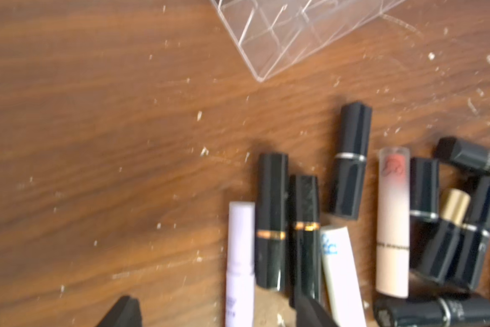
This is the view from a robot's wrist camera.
Query: To move the white tube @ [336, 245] to the centre of the picture, should it be slid left or right?
1) left
2) right
Result: 1) left
Query: Swinging the camera to the left, is the white tube lost from view earlier or later than the middle of the current shot?
1) earlier
2) later
Result: 1) earlier
